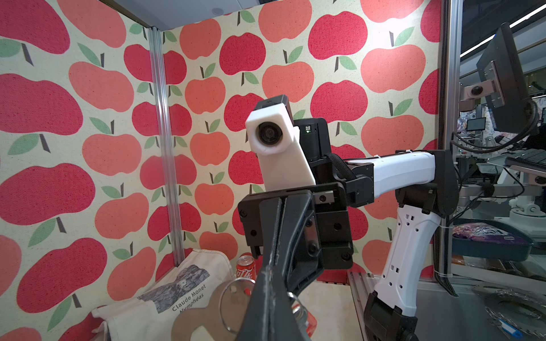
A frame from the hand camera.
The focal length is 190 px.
(1) What depth does the camera see the point at 324,133 at? Reply in plain English.
Solution: The point at 324,133 appears at a camera distance of 25.9 cm.
(2) What depth does the camera see the point at 387,294 at? Reply in plain English.
Solution: The point at 387,294 appears at a camera distance of 39.2 cm.
(3) What depth does the camera see the point at 359,282 at? Reply in plain English.
Solution: The point at 359,282 appears at a camera distance of 65.9 cm.
(4) What depth does the camera see the point at 403,232 at? Reply in plain English.
Solution: The point at 403,232 appears at a camera distance of 40.4 cm.
